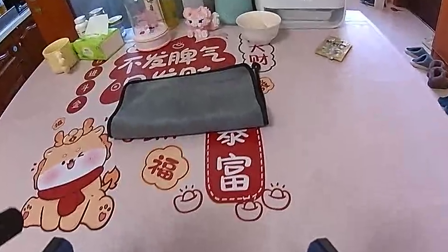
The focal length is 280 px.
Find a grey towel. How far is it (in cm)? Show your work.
Location: (226, 99)
Edges: (116, 110), (263, 94)
Size in pixels = √((263 − 116)² + (110 − 94)²) = 148 px
Real size ≈ 30.0 cm
Distance from the camera = focal length × real size ÷ size in pixels = 280 × 30.0 ÷ 148 = 56.8 cm
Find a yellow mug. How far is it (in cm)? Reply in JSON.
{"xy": [61, 57], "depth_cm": 73.6}
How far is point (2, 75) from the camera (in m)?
1.48
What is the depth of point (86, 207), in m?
0.46
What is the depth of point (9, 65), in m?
1.54
